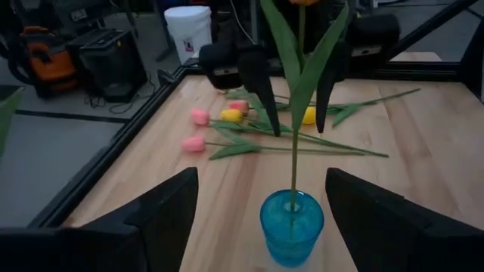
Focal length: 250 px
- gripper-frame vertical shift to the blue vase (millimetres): down: 125
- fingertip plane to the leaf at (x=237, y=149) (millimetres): 333
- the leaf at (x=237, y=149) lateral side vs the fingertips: left
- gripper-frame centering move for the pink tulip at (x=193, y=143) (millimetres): left: 105; down: 111
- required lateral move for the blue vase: right
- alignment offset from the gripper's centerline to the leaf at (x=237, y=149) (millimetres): left: 22; down: 124
